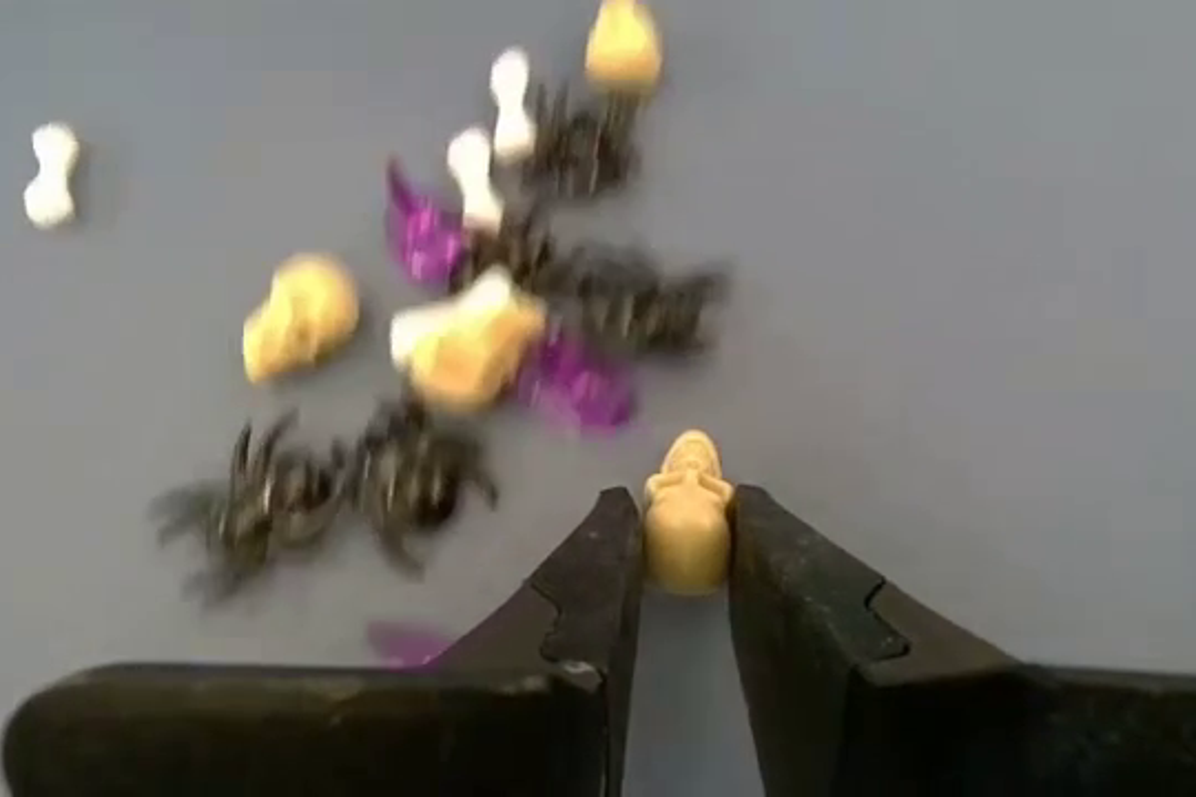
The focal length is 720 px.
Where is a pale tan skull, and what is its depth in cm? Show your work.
Pixel: (685, 510)
Edge pixels: (645, 512), (727, 512)
Span in pixels = 727 − 645 = 82 px
Physical span ≈ 1.1 cm
Depth = focal length × physical span / span in pixels = 720 × 1.1 / 82 = 9.7 cm
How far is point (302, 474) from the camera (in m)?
0.124
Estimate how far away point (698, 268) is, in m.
0.135
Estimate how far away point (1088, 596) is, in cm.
10.4
